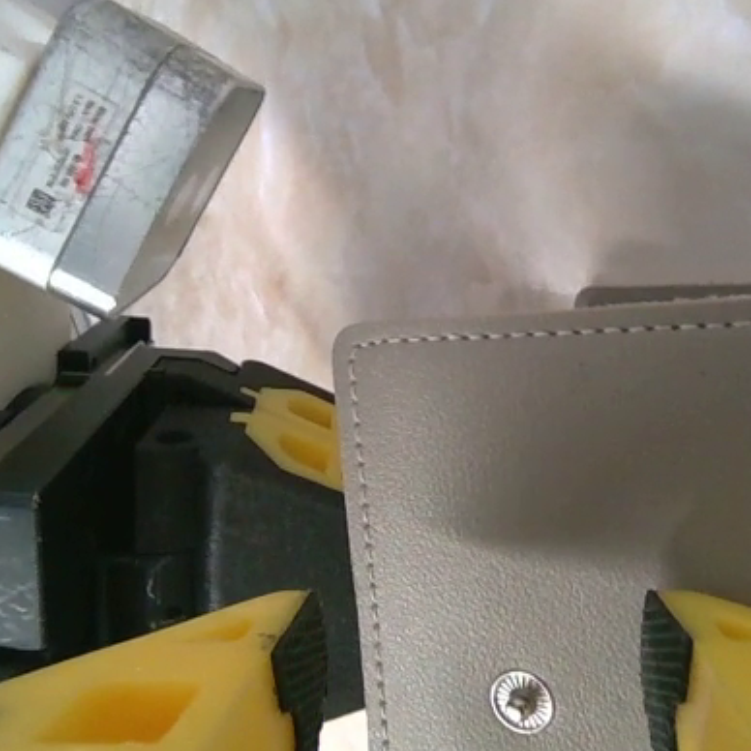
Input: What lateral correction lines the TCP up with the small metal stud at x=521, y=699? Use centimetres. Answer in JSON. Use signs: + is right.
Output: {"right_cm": 0.5}
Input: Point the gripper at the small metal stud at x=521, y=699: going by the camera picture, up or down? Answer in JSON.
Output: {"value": "down"}
